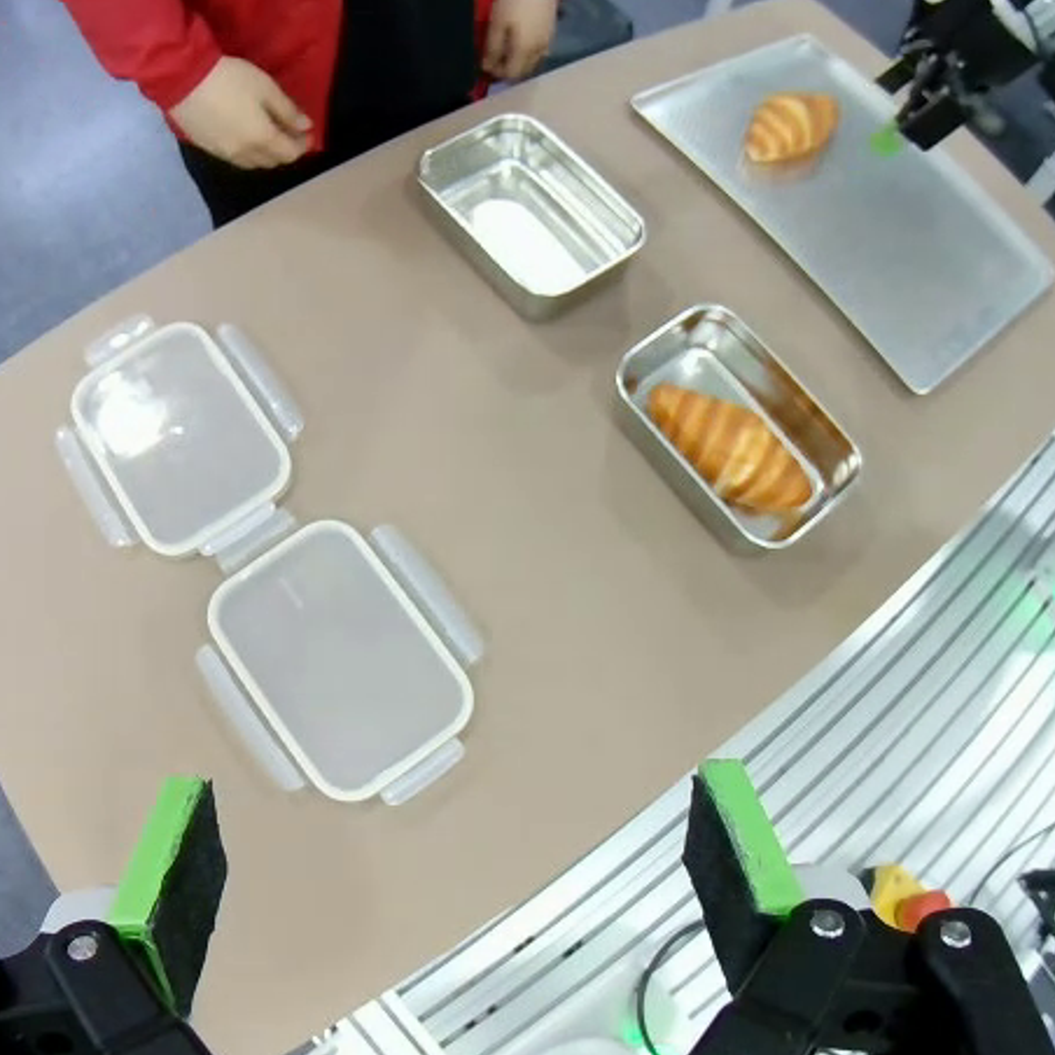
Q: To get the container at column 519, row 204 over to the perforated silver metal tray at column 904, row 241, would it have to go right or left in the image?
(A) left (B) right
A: (B) right
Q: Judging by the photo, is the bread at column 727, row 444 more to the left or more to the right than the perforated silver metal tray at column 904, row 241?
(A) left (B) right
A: (A) left
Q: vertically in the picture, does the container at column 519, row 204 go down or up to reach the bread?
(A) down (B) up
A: (A) down
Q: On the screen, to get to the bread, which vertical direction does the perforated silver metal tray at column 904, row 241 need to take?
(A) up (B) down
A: (B) down
